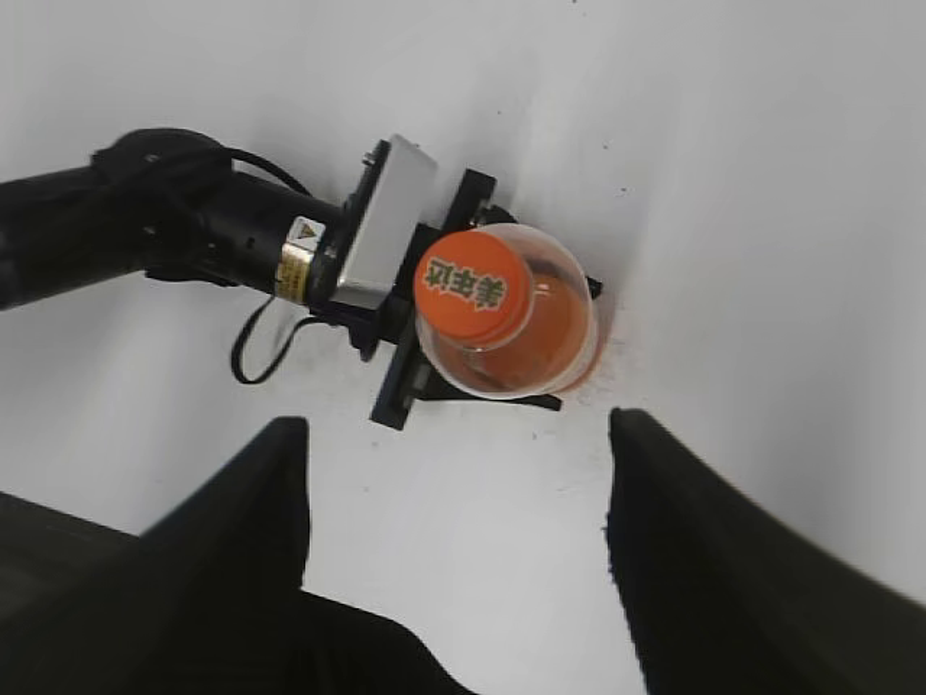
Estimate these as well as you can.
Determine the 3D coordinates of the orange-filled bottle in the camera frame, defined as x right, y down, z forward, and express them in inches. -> 0.4, -0.2, 7.1
